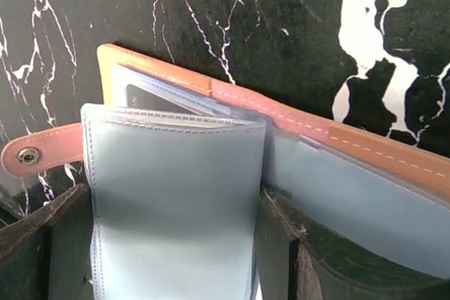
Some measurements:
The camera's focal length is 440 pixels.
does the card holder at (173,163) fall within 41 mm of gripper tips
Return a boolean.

True

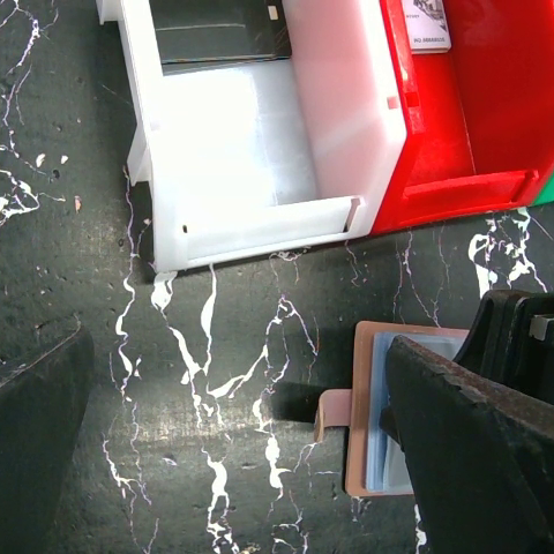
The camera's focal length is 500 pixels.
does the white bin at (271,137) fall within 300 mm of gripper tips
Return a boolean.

True

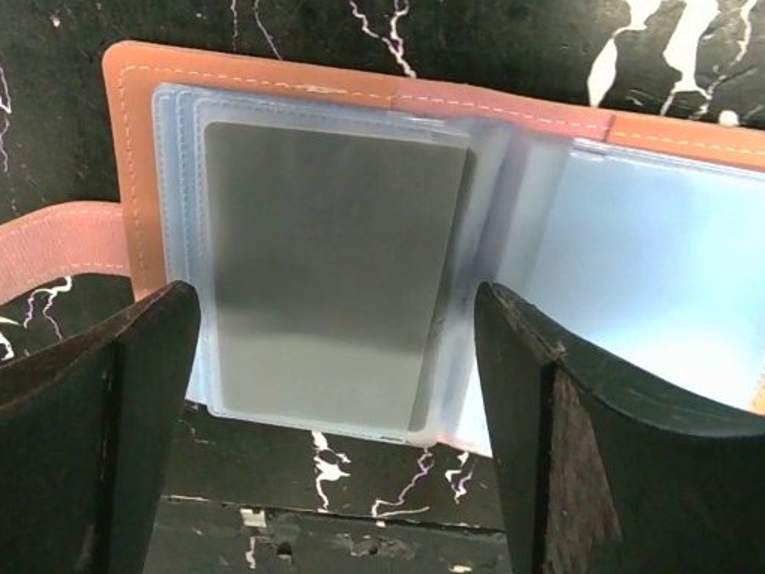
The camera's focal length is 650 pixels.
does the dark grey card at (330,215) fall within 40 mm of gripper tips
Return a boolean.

True

